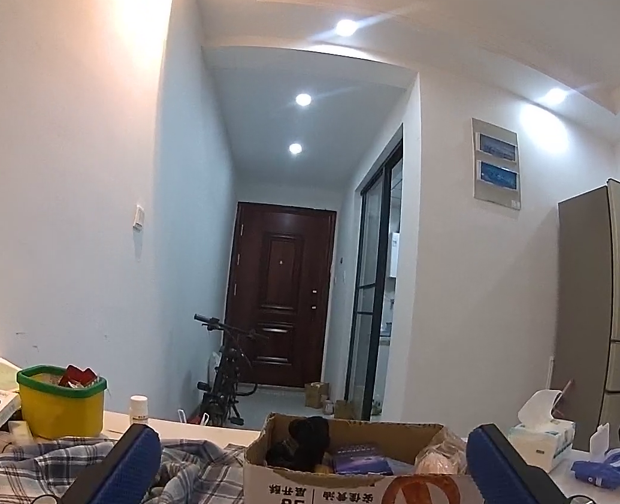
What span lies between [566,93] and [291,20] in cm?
172.6

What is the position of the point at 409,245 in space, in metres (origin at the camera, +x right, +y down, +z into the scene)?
(0.512, -0.043, 1.866)

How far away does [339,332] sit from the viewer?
3746 millimetres

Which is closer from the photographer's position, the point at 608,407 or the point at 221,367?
the point at 608,407

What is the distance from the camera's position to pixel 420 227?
5.798 feet

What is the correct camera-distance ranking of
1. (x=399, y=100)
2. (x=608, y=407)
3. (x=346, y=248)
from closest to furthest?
(x=608, y=407) < (x=399, y=100) < (x=346, y=248)

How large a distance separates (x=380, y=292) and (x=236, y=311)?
2.069 metres

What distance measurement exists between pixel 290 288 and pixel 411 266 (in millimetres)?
2648

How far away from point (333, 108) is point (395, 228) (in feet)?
3.352

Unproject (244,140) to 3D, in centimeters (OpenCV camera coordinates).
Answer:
(-61.0, -106.4, 333.3)

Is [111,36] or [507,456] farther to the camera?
[111,36]

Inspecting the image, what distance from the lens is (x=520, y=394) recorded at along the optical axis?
167.2 cm

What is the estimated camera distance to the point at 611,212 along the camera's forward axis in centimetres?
140.0

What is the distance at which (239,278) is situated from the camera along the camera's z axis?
427.4cm

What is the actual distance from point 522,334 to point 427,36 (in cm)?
171.0

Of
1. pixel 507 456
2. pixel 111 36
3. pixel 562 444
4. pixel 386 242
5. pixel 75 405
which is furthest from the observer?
pixel 386 242

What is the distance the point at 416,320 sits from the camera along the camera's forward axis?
1.688 metres

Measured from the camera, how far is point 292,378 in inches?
162.79

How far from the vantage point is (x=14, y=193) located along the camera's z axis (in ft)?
2.022

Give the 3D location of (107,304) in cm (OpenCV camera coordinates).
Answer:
(-72.3, 16.1, 116.5)

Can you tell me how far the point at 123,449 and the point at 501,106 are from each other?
2.449 metres

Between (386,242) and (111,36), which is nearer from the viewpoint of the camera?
(111,36)

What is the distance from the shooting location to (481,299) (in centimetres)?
173.5
